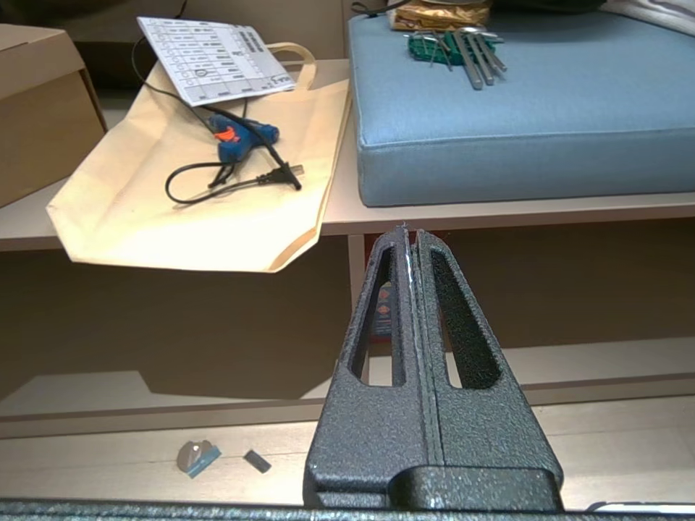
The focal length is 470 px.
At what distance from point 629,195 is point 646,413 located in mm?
464

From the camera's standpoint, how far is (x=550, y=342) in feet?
2.677

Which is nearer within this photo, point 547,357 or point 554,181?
point 554,181

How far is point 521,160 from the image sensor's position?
0.504m

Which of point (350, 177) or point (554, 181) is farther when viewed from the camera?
point (350, 177)

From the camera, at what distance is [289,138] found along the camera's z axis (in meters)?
0.657

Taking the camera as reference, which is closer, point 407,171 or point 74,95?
point 407,171

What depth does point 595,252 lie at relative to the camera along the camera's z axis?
3.192 feet

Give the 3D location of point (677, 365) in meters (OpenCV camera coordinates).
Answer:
(0.565, 0.179, 0.769)

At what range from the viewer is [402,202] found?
0.533 m

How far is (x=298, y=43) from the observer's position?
881 mm

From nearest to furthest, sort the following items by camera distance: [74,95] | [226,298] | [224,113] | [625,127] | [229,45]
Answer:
[625,127], [74,95], [224,113], [229,45], [226,298]

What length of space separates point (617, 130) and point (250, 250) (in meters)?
0.411

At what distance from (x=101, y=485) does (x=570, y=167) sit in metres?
0.823

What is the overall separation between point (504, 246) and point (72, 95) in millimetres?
810

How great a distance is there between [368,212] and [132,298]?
2.013ft

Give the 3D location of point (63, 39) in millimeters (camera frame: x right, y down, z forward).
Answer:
(-327, -255, 554)

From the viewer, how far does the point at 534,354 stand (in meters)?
0.801

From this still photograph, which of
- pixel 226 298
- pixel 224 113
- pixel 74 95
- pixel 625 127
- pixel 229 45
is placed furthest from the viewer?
pixel 226 298

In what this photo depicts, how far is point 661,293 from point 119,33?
1.046 m

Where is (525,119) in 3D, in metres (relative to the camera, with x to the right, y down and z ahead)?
(0.192, -0.152, 0.496)

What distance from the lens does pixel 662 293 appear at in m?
0.883

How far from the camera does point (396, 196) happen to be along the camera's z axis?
52.8cm
